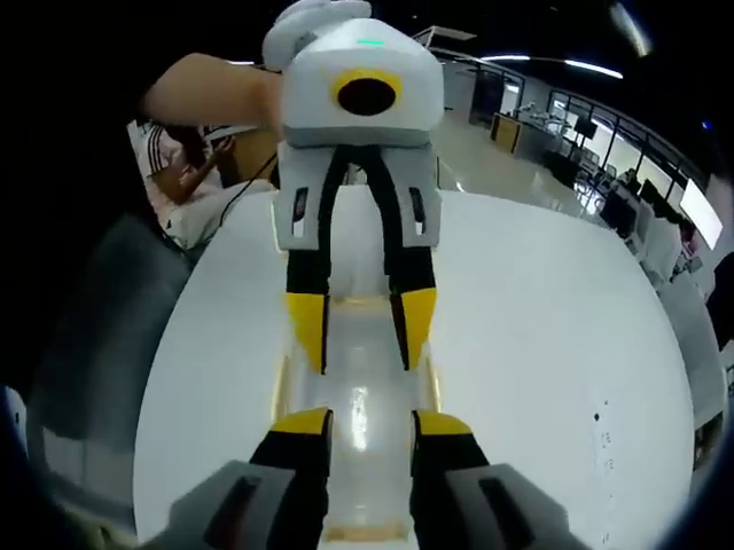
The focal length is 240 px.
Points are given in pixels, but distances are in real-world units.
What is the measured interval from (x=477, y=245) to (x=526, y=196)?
9.167 feet

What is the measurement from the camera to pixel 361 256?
13.41 inches

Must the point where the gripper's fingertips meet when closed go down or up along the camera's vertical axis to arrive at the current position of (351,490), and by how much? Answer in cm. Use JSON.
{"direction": "down", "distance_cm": 11.7}

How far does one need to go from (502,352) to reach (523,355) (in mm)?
31

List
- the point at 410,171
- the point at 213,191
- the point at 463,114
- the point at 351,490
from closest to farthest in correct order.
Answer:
the point at 410,171, the point at 351,490, the point at 213,191, the point at 463,114

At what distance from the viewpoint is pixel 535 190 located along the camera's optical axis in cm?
243.3

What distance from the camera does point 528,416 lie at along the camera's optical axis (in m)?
0.196

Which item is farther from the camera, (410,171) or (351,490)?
(351,490)

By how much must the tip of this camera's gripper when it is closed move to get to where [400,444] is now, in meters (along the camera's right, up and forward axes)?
(0.019, -0.082, 0.062)

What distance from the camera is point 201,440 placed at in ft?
0.564

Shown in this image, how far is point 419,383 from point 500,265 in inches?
9.40

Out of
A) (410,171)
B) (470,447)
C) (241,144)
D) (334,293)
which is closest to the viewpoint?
(470,447)

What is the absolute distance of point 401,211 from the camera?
12.9 centimetres

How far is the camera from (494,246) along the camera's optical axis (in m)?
0.370

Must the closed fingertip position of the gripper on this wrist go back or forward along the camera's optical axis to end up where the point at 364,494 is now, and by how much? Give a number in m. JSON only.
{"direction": "forward", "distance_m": 0.030}

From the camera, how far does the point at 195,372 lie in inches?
8.62

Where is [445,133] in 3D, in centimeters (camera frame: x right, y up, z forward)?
(153.1, 316.5, 378.5)

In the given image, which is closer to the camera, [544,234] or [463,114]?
[544,234]

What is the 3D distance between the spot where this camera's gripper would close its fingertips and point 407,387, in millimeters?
108

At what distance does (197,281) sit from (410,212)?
33.9 cm

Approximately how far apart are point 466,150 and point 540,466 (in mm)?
4134

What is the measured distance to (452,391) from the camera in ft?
0.727

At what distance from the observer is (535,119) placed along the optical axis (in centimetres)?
294.9

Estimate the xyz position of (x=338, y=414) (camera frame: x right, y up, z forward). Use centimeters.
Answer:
(-2.7, -11.3, 20.7)

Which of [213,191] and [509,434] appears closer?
[509,434]

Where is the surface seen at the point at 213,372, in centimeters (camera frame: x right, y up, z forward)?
(-17.3, -8.8, 22.2)
